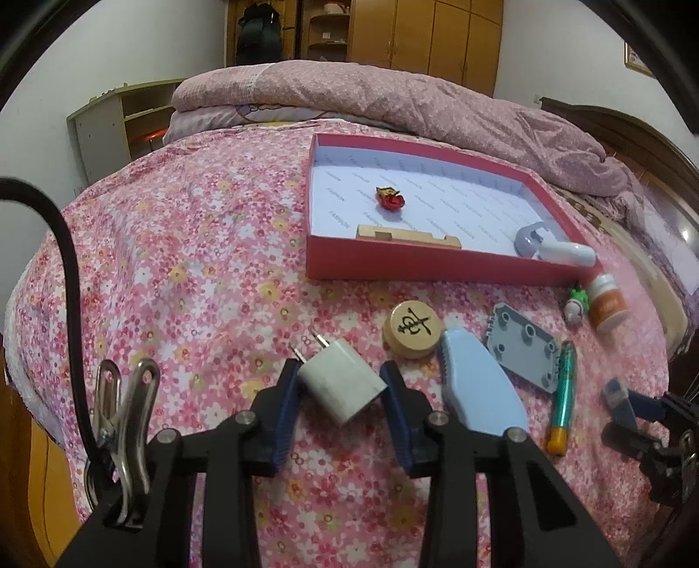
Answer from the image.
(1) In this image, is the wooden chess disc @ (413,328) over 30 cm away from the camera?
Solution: Nope
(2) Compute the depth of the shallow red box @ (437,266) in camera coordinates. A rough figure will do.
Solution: ~15 cm
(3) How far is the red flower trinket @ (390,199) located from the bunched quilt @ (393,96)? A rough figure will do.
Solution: ~59 cm
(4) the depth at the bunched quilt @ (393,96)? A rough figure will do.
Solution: ~56 cm
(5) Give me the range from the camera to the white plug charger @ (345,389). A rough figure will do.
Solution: ~10 cm
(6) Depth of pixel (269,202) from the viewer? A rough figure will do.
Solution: ~20 cm
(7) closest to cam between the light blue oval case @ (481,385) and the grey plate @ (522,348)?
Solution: The light blue oval case
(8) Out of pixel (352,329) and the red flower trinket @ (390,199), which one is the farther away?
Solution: The red flower trinket @ (390,199)
